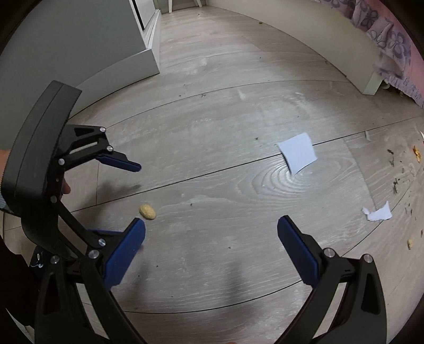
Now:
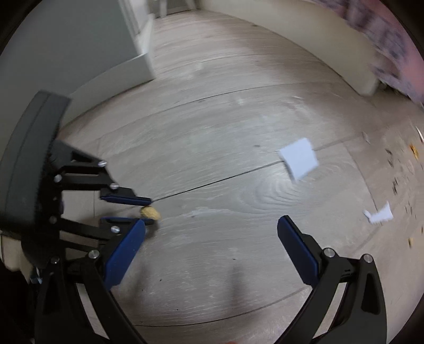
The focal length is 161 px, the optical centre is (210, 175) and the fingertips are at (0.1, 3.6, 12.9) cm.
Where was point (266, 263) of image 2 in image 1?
[261, 253]
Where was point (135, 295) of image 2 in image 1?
[131, 281]
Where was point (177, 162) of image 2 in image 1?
[178, 153]
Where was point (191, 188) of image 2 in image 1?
[191, 177]
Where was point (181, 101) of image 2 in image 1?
[183, 95]
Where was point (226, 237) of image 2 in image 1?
[222, 226]
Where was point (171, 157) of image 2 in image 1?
[172, 147]
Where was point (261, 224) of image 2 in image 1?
[258, 214]
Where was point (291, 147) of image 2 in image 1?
[291, 141]
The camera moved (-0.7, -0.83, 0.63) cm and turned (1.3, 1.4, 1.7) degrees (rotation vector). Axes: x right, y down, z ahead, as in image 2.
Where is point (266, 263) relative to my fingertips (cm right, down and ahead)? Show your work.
Same point in image 1: (261, 253)
Lens distortion: too large to triangulate
Depth by eye ≈ 15.9 cm
Right of the camera ≈ 6.5 cm
Down from the camera ≈ 10.3 cm
From the fingertips = (right, down, depth) - fingertips = (6.5, 10.3, 15.9) - (0.1, 3.6, 12.9) = (6.4, 6.7, 3.0) cm
Between the fingers? no
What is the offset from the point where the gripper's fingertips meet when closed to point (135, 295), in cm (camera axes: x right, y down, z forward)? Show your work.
Same point in image 1: (131, 281)
Lens distortion: too large to triangulate
Depth by eye ≈ 15.0 cm
Right of the camera ≈ -9.9 cm
Down from the camera ≈ 15.9 cm
From the fingertips = (right, down, depth) - fingertips = (-9.9, 15.9, 15.0) - (0.1, 3.6, 12.9) = (-10.0, 12.3, 2.1) cm
Between the fingers? no
